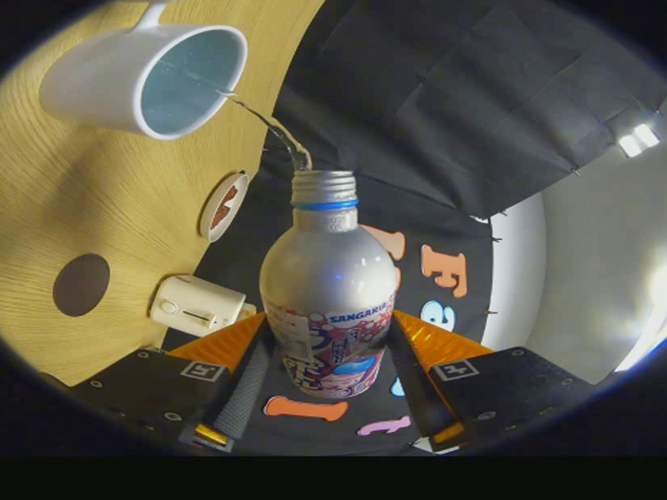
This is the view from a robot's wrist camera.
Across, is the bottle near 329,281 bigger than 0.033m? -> Yes
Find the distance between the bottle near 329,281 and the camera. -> About 0.097m
